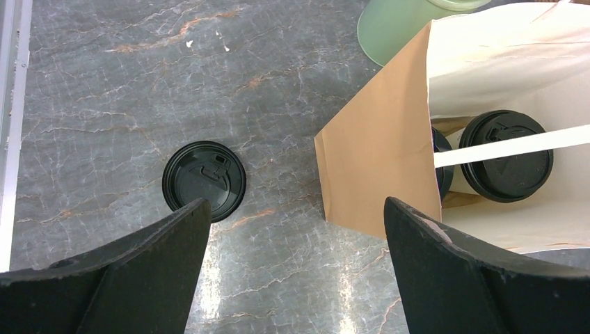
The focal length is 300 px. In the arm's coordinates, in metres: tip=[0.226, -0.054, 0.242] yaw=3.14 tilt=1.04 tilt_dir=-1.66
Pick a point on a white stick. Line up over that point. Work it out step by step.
White stick: pixel (574, 136)
Going straight down, the gripper lands at: (270, 211)
Offset right in the picture: about 0.156 m
Offset up in the picture: about 0.037 m
Picture right, in the arm's axes = (cos(yaw), sin(yaw)) = (cos(3.14), sin(3.14)) = (-1.000, 0.002)
Picture up, in the arm's axes = (-sin(yaw), cos(yaw)) = (-0.002, -1.000)
Move = offset right * picture right + offset up * picture up = 0.156 * (-1.000, 0.002) + 0.037 * (-0.002, -1.000) = (-0.156, -0.037) m
Target = tip + move = (0.226, -0.054) + (-0.156, -0.037) = (0.070, -0.091) m
Length of the move = sqrt((-0.156)^2 + (-0.037)^2) = 0.160 m
Already lined up (within 0.02 m)? 0.160 >= 0.02, so no
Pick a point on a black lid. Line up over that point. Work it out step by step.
Black lid: pixel (203, 170)
Going straight down, the gripper lands at: (270, 211)
Offset right in the picture: about -0.079 m
Offset up in the picture: about 0.046 m
Picture right, in the arm's axes = (cos(yaw), sin(yaw)) = (cos(3.14), sin(3.14)) = (-1.000, 0.002)
Picture up, in the arm's axes = (-sin(yaw), cos(yaw)) = (-0.002, -1.000)
Move = offset right * picture right + offset up * picture up = -0.079 * (-1.000, 0.002) + 0.046 * (-0.002, -1.000) = (0.079, -0.046) m
Target = tip + move = (0.226, -0.054) + (0.079, -0.046) = (0.305, -0.100) m
Length of the move = sqrt(0.079^2 + (-0.046)^2) = 0.091 m
Already lined up (within 0.02 m)? 0.091 >= 0.02, so no
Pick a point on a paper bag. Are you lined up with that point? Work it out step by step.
Paper bag: pixel (500, 58)
Going straight down, the gripper lands at: (270, 211)
Offset right in the picture: about 0.139 m
Offset up in the picture: about 0.095 m
Picture right, in the arm's axes = (cos(yaw), sin(yaw)) = (cos(3.14), sin(3.14)) = (-1.000, 0.002)
Picture up, in the arm's axes = (-sin(yaw), cos(yaw)) = (-0.002, -1.000)
Move = offset right * picture right + offset up * picture up = 0.139 * (-1.000, 0.002) + 0.095 * (-0.002, -1.000) = (-0.139, -0.095) m
Target = tip + move = (0.226, -0.054) + (-0.139, -0.095) = (0.087, -0.149) m
Length of the move = sqrt((-0.139)^2 + (-0.095)^2) = 0.168 m
Lined up (within 0.02 m)? 0.168 >= 0.02, so no
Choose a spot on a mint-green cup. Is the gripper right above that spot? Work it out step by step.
Mint-green cup: pixel (392, 20)
Going straight down, the gripper lands at: (270, 211)
Offset right in the picture: about 0.134 m
Offset up in the picture: about 0.216 m
Picture right, in the arm's axes = (cos(yaw), sin(yaw)) = (cos(3.14), sin(3.14)) = (-1.000, 0.002)
Picture up, in the arm's axes = (-sin(yaw), cos(yaw)) = (-0.002, -1.000)
Move = offset right * picture right + offset up * picture up = 0.134 * (-1.000, 0.002) + 0.216 * (-0.002, -1.000) = (-0.134, -0.216) m
Target = tip + move = (0.226, -0.054) + (-0.134, -0.216) = (0.092, -0.270) m
Length of the move = sqrt((-0.134)^2 + (-0.216)^2) = 0.254 m
Lined up (within 0.02 m)? 0.254 >= 0.02, so no
